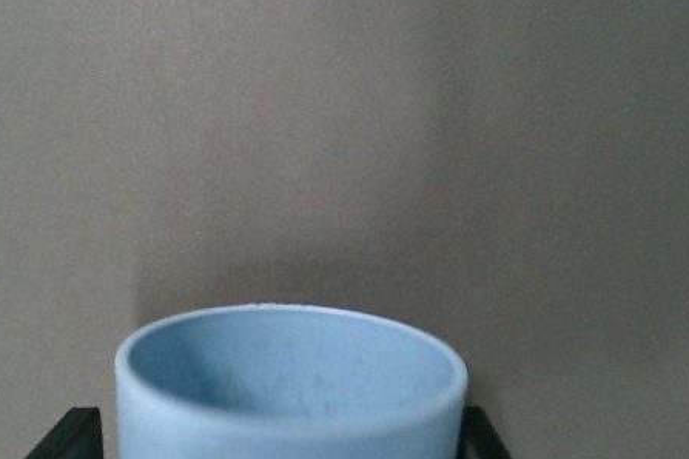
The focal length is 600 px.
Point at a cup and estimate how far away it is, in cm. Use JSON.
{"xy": [289, 432], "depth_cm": 10.8}
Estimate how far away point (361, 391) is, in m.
0.156
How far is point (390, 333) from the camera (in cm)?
15.5
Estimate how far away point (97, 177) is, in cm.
18.2
